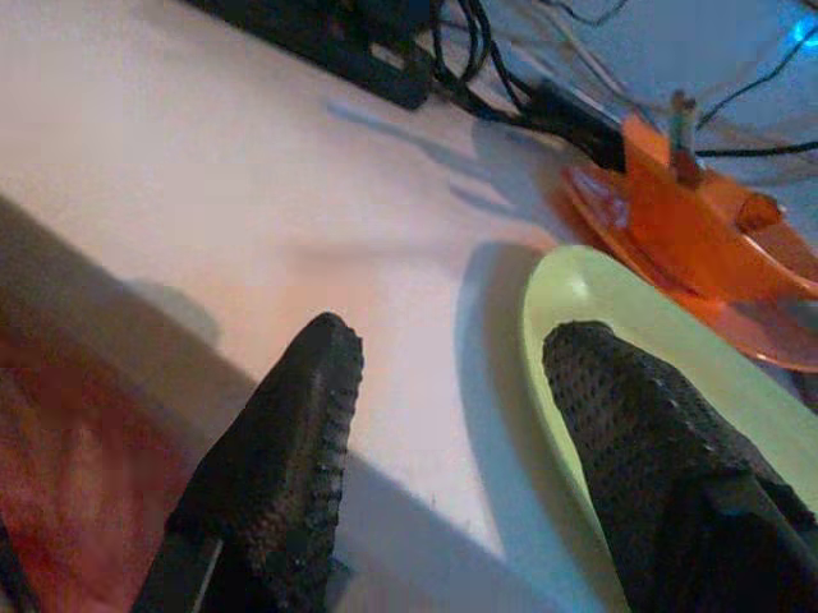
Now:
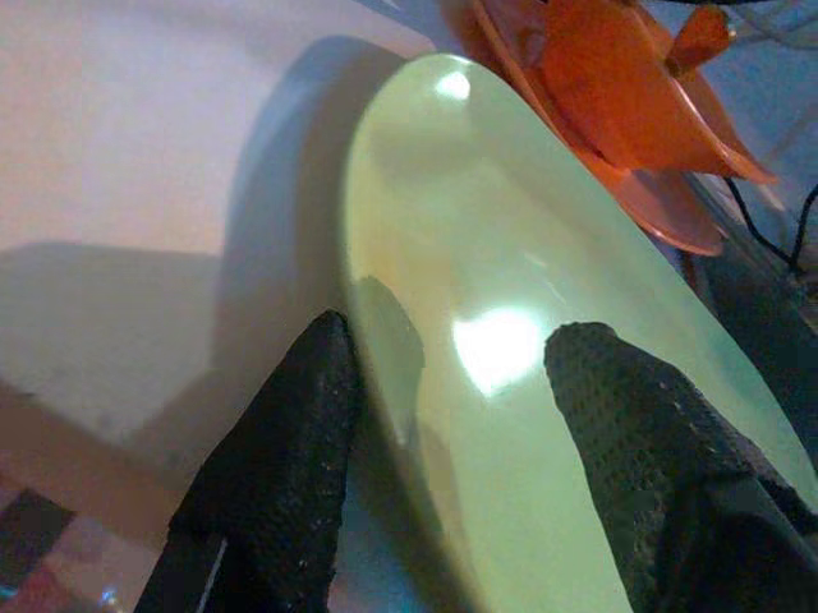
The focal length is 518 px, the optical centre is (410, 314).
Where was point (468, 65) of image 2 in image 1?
[578, 250]
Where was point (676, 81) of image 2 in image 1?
[746, 235]
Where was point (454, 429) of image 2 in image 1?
hidden
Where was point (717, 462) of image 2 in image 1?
on the gripper
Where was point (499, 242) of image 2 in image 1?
hidden
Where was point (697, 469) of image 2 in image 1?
on the gripper
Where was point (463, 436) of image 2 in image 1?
hidden
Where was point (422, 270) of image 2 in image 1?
hidden
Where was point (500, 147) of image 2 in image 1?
[609, 303]
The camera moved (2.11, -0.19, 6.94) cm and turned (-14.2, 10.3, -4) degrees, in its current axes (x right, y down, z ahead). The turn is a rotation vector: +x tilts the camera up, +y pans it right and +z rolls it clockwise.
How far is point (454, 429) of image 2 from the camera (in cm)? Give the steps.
Match in image 1: hidden, so can't triangulate
Depth ≈ 11.9 cm
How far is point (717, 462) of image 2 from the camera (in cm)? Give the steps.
Match in image 1: it moves with the camera, so can't triangulate
Depth ≈ 6.1 cm
